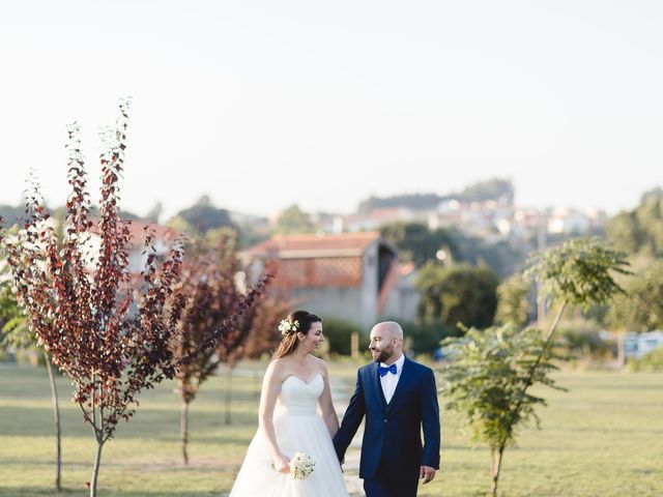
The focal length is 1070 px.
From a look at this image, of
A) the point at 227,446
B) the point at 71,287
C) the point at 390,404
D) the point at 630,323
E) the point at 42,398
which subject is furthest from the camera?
the point at 630,323

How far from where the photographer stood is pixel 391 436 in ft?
26.5

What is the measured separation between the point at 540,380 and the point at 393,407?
5.75 meters

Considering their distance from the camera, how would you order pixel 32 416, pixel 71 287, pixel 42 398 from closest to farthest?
1. pixel 71 287
2. pixel 32 416
3. pixel 42 398

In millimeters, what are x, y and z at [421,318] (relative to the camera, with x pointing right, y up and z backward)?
(5967, -4656, -71125)

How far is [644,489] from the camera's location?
1484 centimetres

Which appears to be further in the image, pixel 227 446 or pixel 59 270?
pixel 227 446

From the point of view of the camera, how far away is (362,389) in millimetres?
8250

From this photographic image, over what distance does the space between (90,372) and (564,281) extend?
595cm

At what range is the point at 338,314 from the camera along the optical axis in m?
67.3

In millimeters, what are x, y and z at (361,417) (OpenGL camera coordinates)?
(232, -1329, -8383)

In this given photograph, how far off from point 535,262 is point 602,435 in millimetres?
10043

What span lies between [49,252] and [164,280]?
1.19 metres

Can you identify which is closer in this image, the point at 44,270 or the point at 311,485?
the point at 311,485

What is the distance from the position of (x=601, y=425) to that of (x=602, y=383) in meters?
17.5

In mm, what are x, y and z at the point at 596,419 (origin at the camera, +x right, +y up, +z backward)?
(6547, -4241, -26422)

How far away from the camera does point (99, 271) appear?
10.7 meters

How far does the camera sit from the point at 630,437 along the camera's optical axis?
72.3ft

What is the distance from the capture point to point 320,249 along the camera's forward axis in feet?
230

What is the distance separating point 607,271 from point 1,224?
7.28 meters

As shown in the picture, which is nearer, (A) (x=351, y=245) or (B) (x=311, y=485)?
(B) (x=311, y=485)

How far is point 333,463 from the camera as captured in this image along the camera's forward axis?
28.3 ft

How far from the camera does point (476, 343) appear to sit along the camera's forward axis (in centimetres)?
1360
